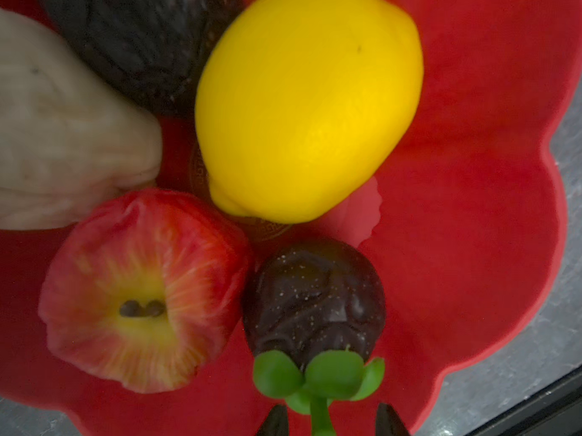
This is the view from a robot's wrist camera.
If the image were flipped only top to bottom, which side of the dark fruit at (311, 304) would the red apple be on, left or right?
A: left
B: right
A: left

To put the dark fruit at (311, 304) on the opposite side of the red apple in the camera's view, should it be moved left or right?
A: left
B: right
A: left

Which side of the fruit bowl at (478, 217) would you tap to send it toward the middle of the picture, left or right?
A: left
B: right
B: right

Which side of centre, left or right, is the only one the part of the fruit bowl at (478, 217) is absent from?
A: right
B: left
B: left

